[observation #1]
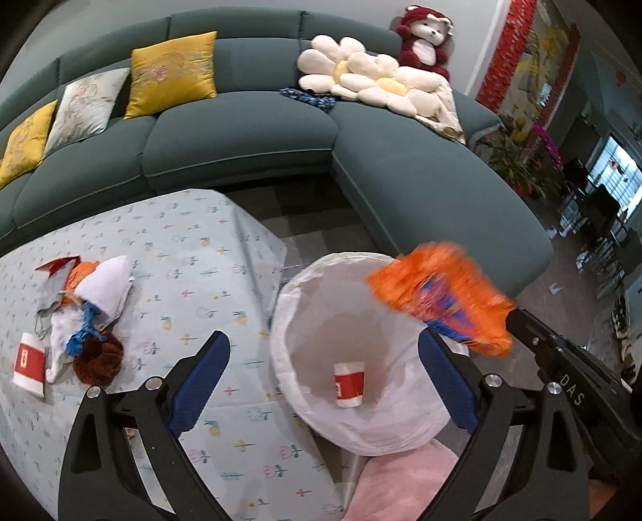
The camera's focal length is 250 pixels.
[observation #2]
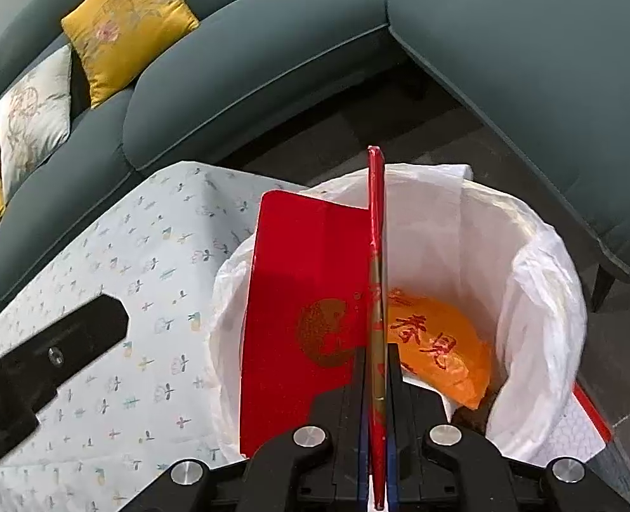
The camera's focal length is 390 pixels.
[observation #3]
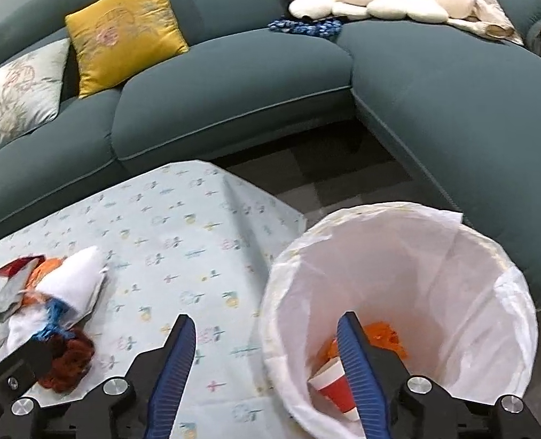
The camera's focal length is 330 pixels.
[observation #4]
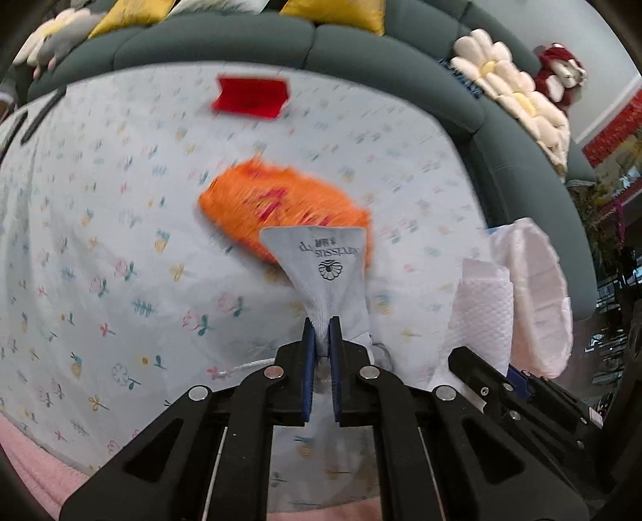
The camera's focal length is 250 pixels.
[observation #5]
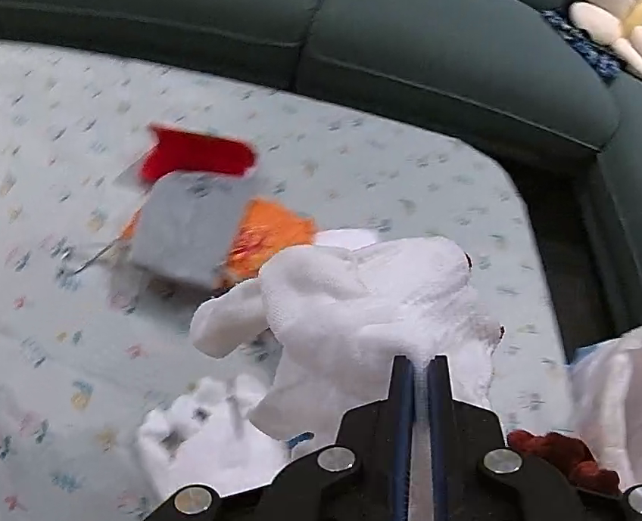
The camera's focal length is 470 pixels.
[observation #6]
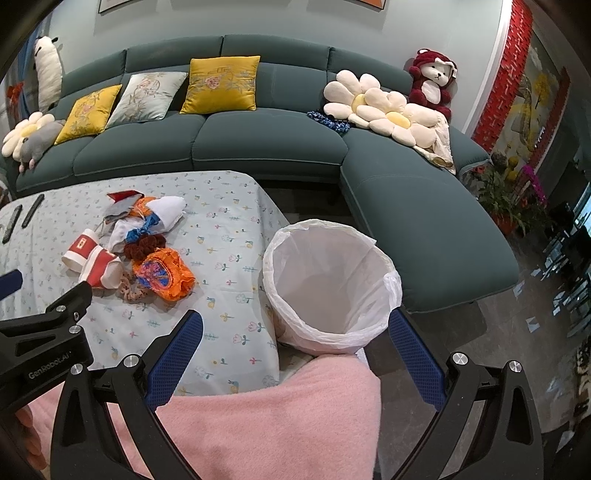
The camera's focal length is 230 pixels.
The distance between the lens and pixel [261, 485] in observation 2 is 6 centimetres.
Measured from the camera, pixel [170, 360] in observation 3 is 9 centimetres away.
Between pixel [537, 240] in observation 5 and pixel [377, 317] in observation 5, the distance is 114 centimetres.
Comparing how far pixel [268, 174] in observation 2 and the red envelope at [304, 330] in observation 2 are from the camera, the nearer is the red envelope at [304, 330] in observation 2.
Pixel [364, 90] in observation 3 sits 80 centimetres from the camera.
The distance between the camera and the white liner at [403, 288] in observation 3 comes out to 40 centimetres.
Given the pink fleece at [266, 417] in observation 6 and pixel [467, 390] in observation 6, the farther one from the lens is the pink fleece at [266, 417] in observation 6.
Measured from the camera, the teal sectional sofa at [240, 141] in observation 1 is 71 centimetres away.
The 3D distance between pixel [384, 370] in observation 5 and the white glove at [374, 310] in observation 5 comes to 2 centimetres.
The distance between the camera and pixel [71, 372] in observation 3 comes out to 27 centimetres.
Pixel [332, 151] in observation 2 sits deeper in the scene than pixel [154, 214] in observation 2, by 60 centimetres.
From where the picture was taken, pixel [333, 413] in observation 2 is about 9 centimetres away.
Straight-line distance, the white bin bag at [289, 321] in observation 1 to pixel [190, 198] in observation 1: 30 centimetres.
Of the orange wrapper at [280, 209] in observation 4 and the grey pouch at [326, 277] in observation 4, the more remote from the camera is the orange wrapper.
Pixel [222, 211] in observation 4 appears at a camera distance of 18 centimetres.
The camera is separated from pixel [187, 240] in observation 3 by 39 centimetres.
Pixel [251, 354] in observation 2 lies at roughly 12 centimetres from the camera.
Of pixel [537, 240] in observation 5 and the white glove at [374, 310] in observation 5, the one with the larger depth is pixel [537, 240] in observation 5.
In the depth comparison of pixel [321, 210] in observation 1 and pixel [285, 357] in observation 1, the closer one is pixel [285, 357] in observation 1.
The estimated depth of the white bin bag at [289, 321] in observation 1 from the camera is 25 centimetres.
